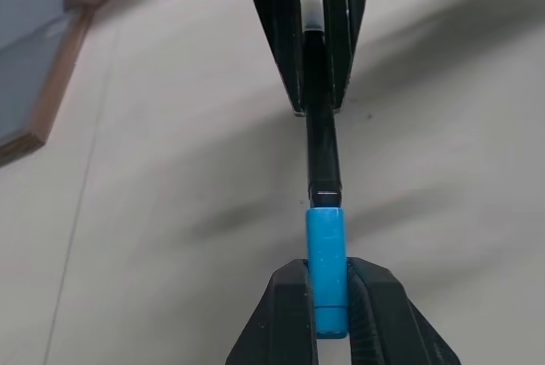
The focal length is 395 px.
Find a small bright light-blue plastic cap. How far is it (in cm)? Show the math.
Location: (326, 268)
Opposite edges: (324, 207), (329, 338)
Size in pixels = √((329 - 324)² + (338 - 207)²) = 131 px
Physical size ≈ 3.2 cm
Depth = focal length · physical size / size in pixels = 395 · 3.2 / 131 = 9.6 cm
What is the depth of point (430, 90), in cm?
21.5
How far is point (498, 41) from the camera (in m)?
0.22
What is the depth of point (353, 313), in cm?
8.6
